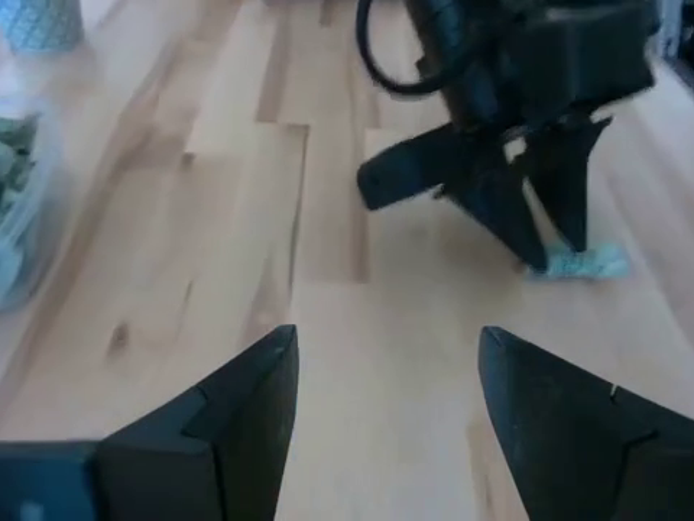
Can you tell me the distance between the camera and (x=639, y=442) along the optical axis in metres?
0.058

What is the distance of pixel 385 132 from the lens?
0.366 m

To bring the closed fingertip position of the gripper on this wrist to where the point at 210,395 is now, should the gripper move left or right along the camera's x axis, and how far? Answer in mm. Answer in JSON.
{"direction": "left", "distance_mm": 31}

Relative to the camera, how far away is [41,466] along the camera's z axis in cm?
3.4

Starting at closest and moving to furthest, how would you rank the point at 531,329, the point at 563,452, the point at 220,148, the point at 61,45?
the point at 563,452
the point at 531,329
the point at 220,148
the point at 61,45

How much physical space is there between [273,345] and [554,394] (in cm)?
5.2

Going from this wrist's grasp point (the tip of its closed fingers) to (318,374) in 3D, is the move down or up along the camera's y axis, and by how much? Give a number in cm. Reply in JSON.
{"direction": "down", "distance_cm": 3.5}

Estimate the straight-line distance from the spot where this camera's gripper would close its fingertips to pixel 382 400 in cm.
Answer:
12.2

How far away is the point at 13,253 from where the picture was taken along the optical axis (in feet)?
0.757

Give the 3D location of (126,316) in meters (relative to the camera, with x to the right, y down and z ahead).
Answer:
(-0.115, 0.029, 0.243)

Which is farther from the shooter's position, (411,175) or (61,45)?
(61,45)

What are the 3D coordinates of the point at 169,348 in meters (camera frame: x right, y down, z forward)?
(-0.088, 0.044, 0.233)

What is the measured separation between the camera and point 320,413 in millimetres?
216

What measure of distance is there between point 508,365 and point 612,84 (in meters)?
0.180

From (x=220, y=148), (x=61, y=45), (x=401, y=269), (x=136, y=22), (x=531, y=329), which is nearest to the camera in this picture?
(x=531, y=329)

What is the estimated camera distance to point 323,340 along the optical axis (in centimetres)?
24.1

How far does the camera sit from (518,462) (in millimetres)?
87

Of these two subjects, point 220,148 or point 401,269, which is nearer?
point 401,269

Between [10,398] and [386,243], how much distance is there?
20.7 centimetres

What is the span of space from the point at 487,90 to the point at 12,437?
0.910ft

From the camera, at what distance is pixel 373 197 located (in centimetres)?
25.0

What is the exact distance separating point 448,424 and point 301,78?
31.9cm

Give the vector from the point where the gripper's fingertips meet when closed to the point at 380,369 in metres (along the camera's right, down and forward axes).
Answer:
(0.006, 0.034, 0.123)

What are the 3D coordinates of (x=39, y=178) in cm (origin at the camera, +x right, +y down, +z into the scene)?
(-16.4, -4.4, 24.9)

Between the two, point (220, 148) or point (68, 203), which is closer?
point (68, 203)

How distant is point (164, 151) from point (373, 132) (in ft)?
0.512

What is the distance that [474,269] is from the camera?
0.279 m
